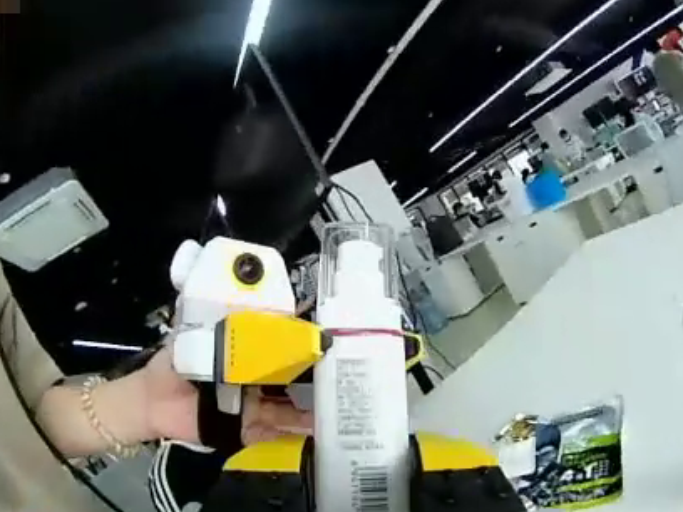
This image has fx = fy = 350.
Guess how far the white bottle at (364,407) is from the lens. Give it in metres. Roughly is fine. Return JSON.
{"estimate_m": 0.1}
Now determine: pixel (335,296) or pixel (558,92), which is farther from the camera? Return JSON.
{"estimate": "pixel (558,92)"}
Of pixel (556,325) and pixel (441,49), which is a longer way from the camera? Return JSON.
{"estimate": "pixel (441,49)"}
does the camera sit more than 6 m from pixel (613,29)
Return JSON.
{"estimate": false}
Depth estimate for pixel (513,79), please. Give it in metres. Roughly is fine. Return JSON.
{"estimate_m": 4.1}
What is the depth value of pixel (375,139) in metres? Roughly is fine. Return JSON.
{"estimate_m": 4.7}
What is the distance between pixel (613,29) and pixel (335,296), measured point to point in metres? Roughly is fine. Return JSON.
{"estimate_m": 5.9}
